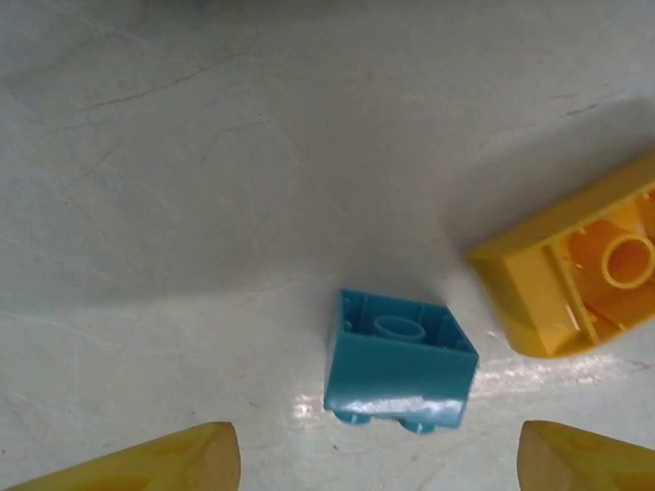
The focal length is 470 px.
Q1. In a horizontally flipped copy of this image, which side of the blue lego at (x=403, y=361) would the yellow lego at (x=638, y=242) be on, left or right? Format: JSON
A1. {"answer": "left"}

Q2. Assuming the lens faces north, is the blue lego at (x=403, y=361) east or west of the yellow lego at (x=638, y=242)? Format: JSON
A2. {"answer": "west"}

